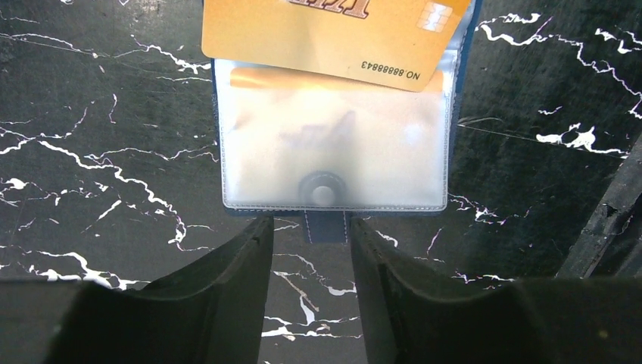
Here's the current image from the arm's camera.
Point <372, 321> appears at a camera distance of 0.083 meters.
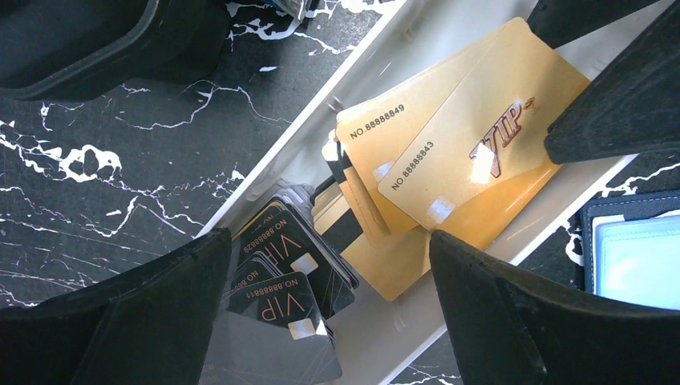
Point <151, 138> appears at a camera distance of 0.219 meters.
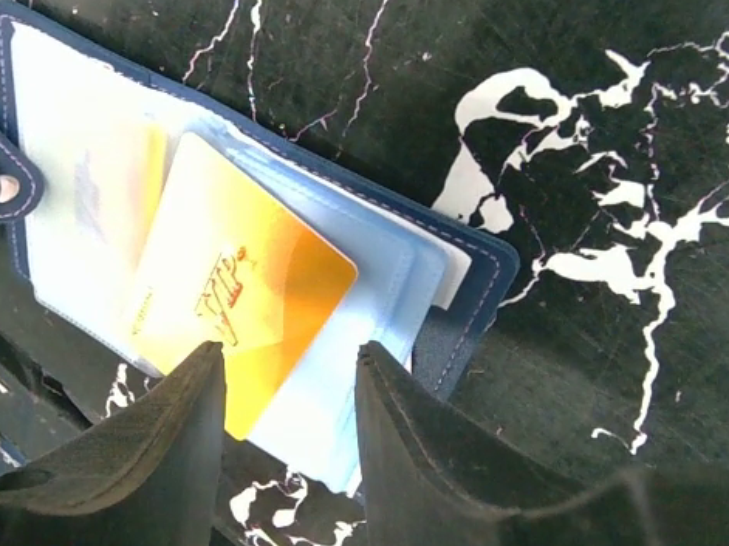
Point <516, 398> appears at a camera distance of 0.168 meters.
